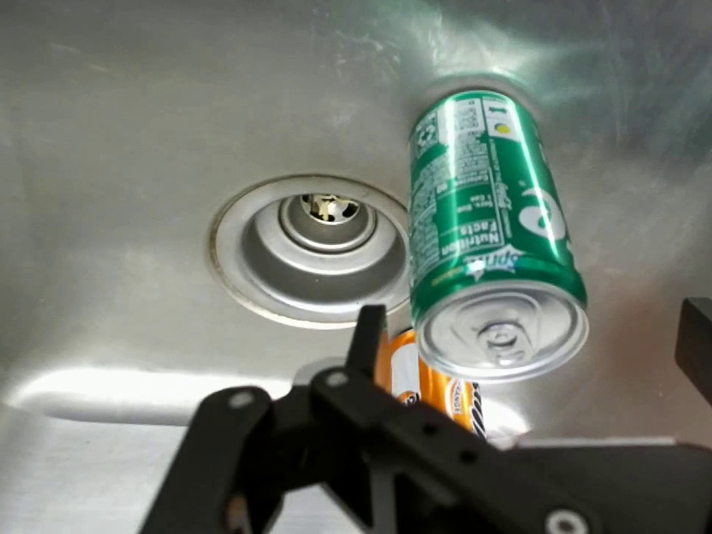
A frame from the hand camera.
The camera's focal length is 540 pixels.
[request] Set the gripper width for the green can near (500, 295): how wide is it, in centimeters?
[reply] 5.2 cm wide.
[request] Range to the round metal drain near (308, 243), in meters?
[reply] It's 0.333 m away.
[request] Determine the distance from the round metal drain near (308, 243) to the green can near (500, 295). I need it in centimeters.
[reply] That's roughly 20.0 cm.
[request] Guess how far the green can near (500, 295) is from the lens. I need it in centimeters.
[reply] Somewhere near 15.9 cm.
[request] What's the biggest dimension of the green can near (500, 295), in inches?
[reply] Looks like 4.5 in.
